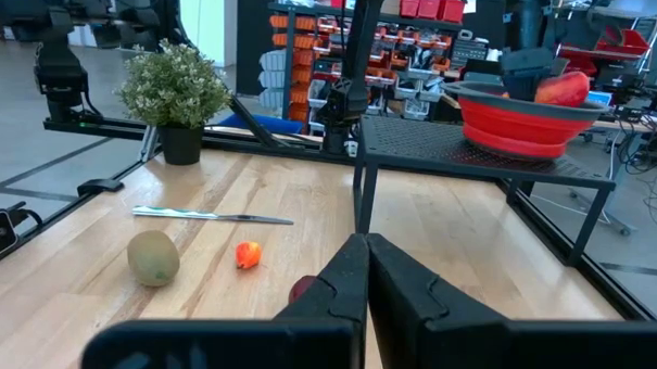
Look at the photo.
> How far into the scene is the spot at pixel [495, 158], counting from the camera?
18.6 in.
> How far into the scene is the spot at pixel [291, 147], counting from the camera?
30.4 in.
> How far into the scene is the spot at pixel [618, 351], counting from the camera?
1.3 in.
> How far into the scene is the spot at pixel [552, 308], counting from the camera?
16.3 in.
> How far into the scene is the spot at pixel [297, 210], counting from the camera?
22.3 in.
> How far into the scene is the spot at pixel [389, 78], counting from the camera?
88.0 in.
